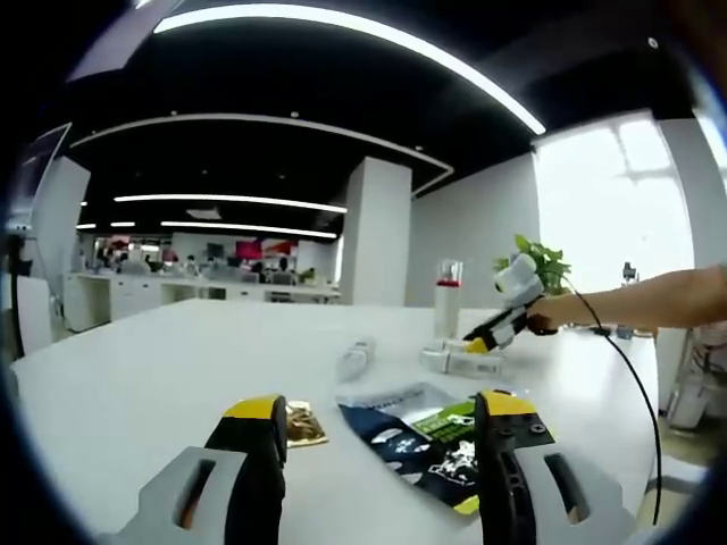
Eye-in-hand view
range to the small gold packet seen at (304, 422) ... 0.17 m
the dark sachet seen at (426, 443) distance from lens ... 0.14 m
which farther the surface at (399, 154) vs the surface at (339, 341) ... The surface at (399, 154)
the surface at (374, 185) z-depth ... 2.93 m
